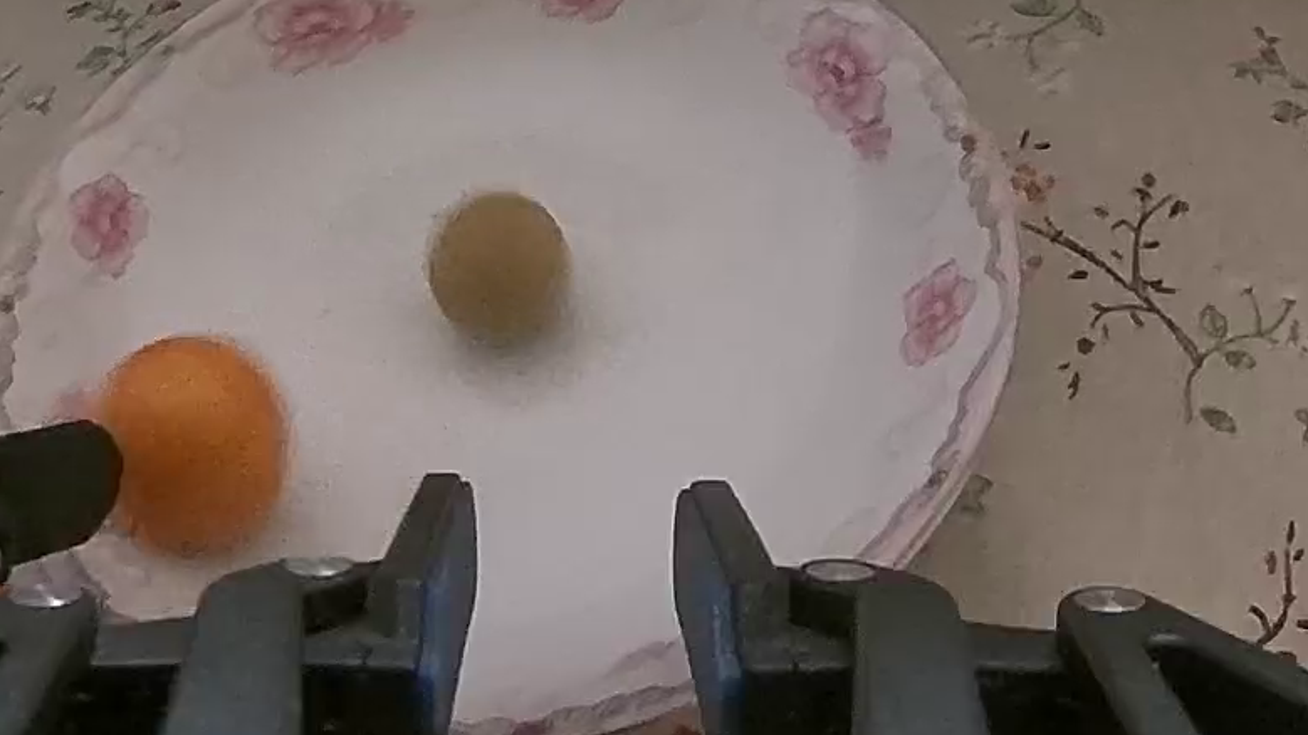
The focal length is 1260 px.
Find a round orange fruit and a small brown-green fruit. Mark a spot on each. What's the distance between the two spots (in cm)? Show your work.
Round orange fruit: pixel (193, 442), depth ≈ 19.1 cm
Small brown-green fruit: pixel (497, 264), depth ≈ 22.0 cm
Gap in the image plane ≈ 5.4 cm
Depth gap = 22.0 - 19.1 = 2.9 cm
Distance = √(gap in the image plane² + depth gap²) = √(5.4² + 2.9²) = 6.1 cm
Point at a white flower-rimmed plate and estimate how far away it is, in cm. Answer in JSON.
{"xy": [726, 128], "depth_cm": 25.2}
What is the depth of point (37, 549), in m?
0.155
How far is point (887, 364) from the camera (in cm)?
20.5
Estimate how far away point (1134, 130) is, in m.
0.253
